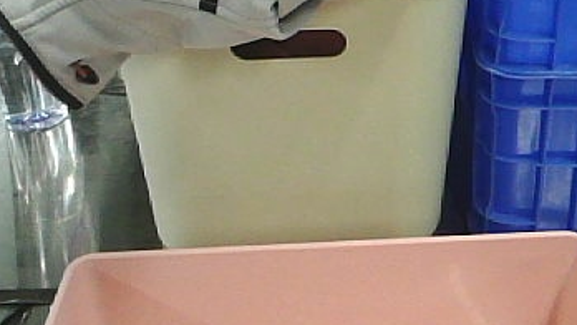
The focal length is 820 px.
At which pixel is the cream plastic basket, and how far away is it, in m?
(360, 141), 0.586 m
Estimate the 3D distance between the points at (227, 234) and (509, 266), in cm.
21.9
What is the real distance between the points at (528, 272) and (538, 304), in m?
0.028
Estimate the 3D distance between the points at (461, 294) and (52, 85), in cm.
28.2
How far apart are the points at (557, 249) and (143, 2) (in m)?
0.295
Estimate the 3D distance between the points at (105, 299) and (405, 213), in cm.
22.2
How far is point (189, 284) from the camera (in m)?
0.512
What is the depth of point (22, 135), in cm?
81.4
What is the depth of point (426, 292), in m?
0.526
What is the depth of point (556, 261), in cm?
52.3
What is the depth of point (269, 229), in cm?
61.6
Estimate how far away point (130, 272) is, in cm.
50.7
